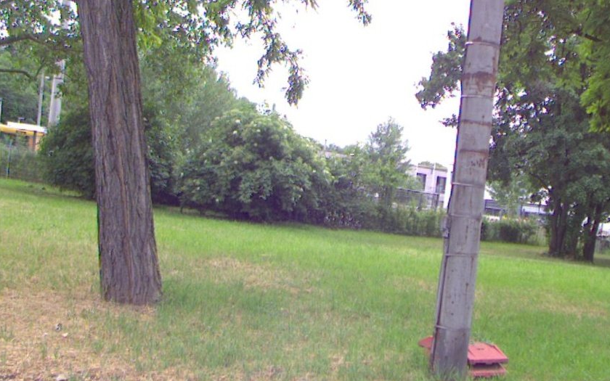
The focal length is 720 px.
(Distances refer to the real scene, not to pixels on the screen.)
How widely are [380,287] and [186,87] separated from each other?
664 inches

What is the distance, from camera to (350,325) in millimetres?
7486

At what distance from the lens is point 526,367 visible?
6169mm

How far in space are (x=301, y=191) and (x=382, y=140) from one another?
48.7m

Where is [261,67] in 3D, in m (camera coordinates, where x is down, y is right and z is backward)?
(-1.89, -0.69, -11.59)

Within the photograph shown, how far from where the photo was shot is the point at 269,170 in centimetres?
2395

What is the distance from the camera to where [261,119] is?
24405 millimetres

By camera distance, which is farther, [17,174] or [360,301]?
[17,174]

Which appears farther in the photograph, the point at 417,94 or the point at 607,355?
the point at 417,94

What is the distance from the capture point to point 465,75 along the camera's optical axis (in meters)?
5.66

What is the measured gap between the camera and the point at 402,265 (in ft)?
49.1

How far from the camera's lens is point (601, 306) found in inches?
474

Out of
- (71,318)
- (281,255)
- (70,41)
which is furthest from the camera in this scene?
(70,41)

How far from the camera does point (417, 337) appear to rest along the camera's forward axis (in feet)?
24.3

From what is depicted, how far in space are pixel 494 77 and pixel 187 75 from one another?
71.7ft

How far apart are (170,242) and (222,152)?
12761 millimetres

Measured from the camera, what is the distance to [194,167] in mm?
25299

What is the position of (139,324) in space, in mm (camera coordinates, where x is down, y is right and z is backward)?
(1151, -1461, -6330)

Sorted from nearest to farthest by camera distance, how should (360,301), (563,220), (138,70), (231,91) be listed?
(138,70) → (360,301) → (563,220) → (231,91)

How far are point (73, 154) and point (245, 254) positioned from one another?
15475 millimetres

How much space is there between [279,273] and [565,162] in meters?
19.4

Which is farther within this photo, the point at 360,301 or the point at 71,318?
the point at 360,301

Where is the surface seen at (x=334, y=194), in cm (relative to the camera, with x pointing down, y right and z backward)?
(15, 115, -2784)
